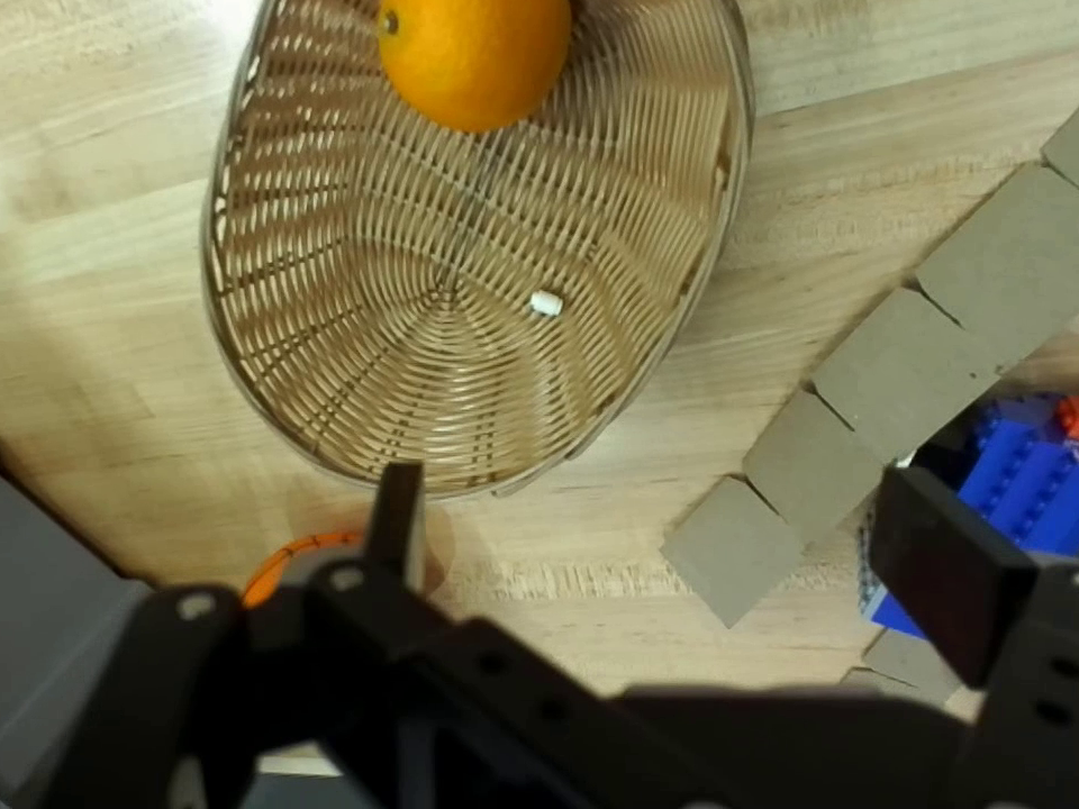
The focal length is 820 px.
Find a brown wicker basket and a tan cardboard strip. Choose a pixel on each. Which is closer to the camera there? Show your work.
Brown wicker basket: at (453, 393), depth ≈ 34.3 cm
Tan cardboard strip: at (901, 358), depth ≈ 28.6 cm
Depths: 28.6 < 34.3
Answer: tan cardboard strip
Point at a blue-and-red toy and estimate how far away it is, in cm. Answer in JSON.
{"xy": [1042, 488], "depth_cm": 27.0}
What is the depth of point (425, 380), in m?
0.35
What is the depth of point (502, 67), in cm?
23.9
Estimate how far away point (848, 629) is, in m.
0.38
